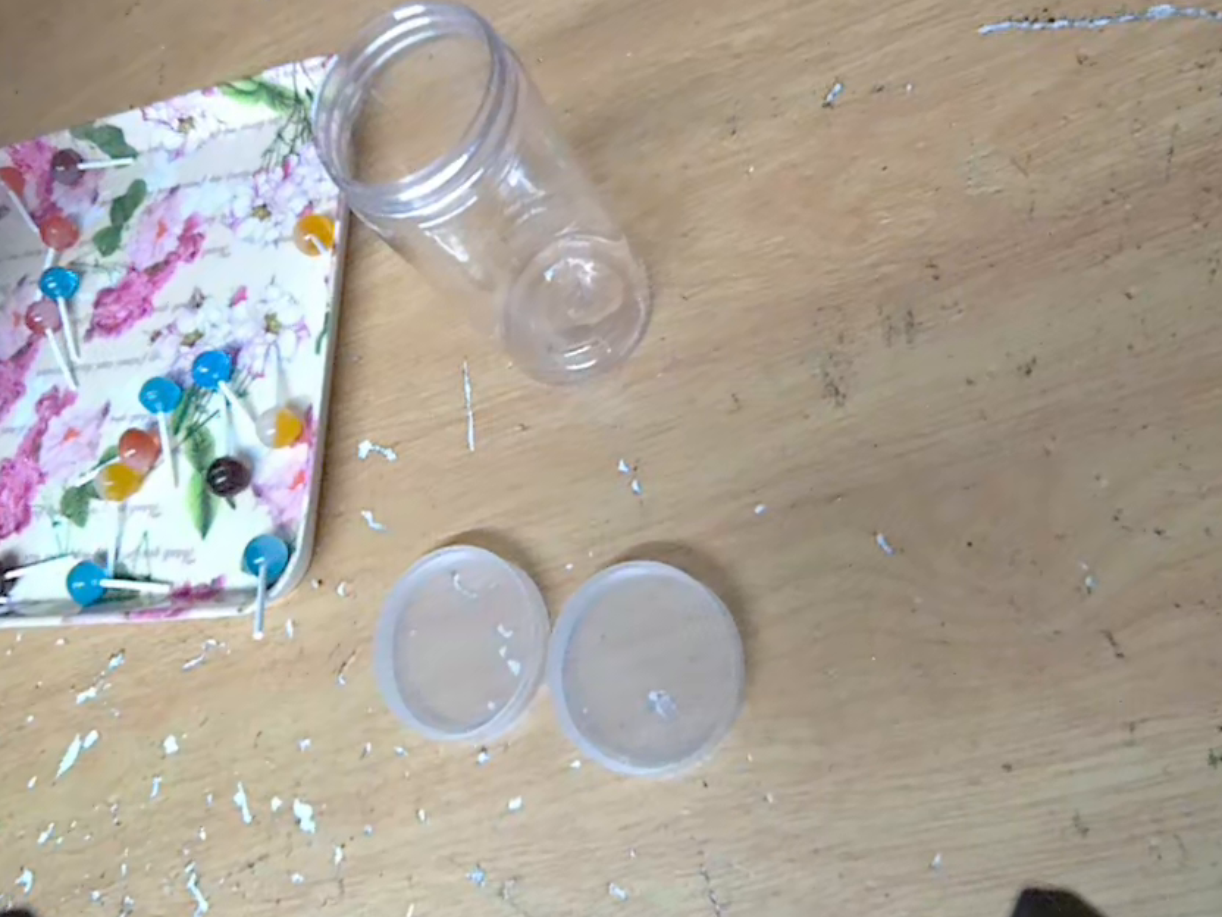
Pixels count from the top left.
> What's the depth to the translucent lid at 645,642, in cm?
28.4 centimetres or so.
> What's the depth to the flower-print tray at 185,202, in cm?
42.7 centimetres or so.
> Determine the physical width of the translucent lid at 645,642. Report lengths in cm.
The translucent lid at 645,642: about 5.7 centimetres.
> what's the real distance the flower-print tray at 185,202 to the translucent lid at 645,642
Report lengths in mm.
272 millimetres
